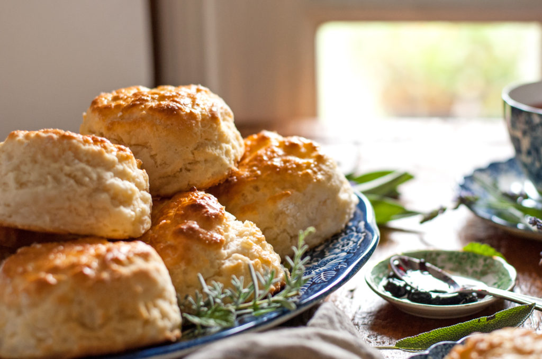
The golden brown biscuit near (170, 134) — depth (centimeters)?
41
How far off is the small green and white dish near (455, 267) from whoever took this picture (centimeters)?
46
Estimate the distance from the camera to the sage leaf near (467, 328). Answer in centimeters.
38
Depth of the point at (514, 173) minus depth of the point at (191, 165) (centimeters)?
17
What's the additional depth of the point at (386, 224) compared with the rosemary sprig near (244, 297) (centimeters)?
19
